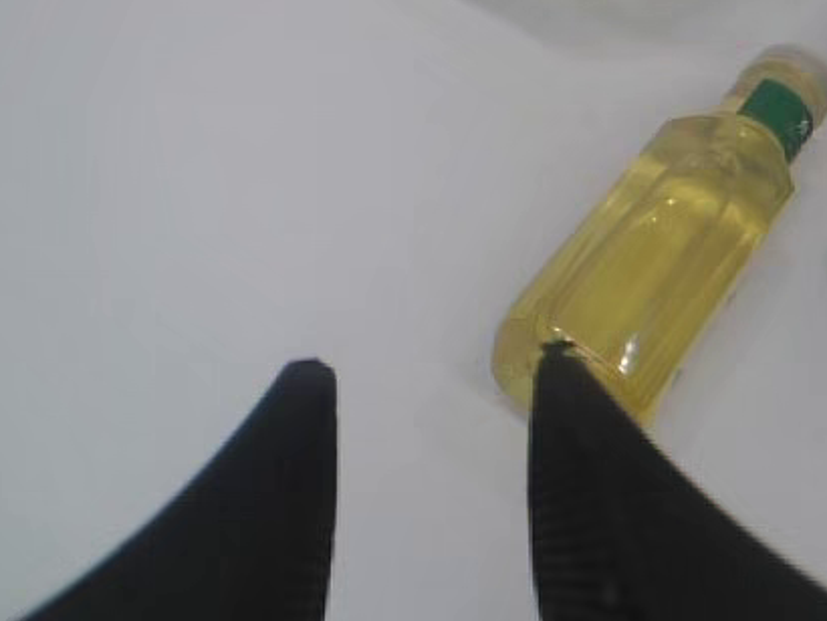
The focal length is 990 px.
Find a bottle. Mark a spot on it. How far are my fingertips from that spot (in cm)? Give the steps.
Where the fingertips would meet: pixel (432, 431), depth ~ 12.0 cm
Bottle: pixel (636, 283), depth ~ 35.6 cm
Ahead = object depth - fingertip depth = 35.6 - 12.0 = 23.6 cm
Right of the fingertips ~ 7.7 cm
Down from the fingertips ~ 0.9 cm
Distance = sqrt(ahead**2 + right**2 + down**2) = sqrt(23.6**2 + 7.7**2 + 0.9**2) = 24.8 cm
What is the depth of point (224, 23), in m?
0.51
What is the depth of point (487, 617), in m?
0.33
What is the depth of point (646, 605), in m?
0.07
